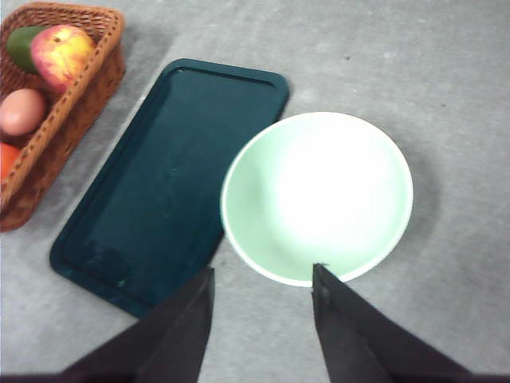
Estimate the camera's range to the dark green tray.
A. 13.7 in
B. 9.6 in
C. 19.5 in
A.

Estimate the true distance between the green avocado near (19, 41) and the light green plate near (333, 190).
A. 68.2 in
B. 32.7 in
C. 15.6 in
C.

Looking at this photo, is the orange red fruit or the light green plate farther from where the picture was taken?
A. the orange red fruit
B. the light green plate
A.

